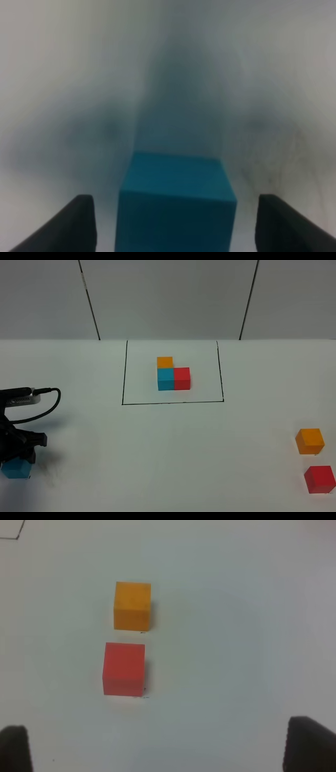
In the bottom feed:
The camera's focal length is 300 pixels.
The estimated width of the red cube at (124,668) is 4 cm.
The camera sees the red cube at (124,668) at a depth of 29 cm.
